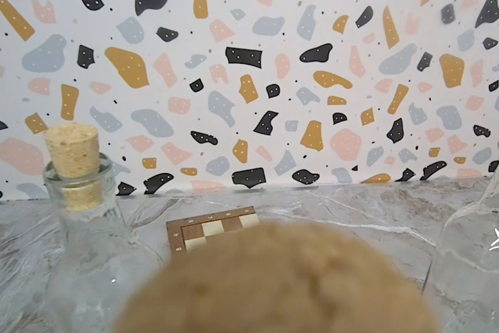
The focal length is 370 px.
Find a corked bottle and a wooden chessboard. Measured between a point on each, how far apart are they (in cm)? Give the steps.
Corked bottle: pixel (486, 246), depth ~ 26.5 cm
Wooden chessboard: pixel (193, 230), depth ~ 48.3 cm
Offset across the image ~ 27.2 cm
Depth offset = 48.3 - 26.5 = 21.8 cm
Straight-line distance = sqrt(offset across the image**2 + depth offset**2) = sqrt(27.2**2 + 21.8**2) = 34.9 cm
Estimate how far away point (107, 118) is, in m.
0.541
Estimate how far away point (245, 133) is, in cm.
60.3
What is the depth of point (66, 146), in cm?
16.8
